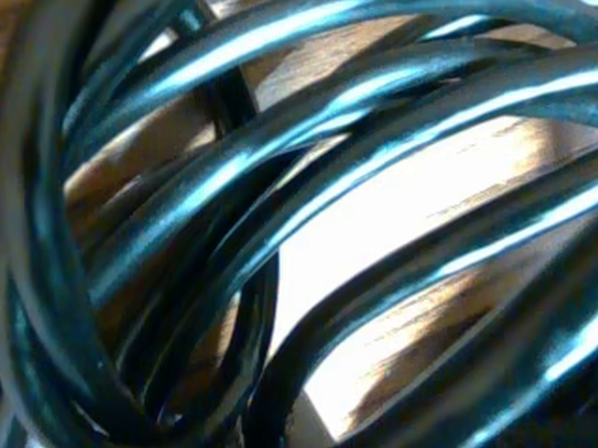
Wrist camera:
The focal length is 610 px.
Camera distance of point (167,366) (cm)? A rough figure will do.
7 cm.
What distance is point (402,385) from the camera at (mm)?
The depth is 121 mm.
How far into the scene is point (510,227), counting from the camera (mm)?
Approximately 74 mm.
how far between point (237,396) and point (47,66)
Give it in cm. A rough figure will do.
Looks like 5 cm.
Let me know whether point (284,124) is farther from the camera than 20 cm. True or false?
false
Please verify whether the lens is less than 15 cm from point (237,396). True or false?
true
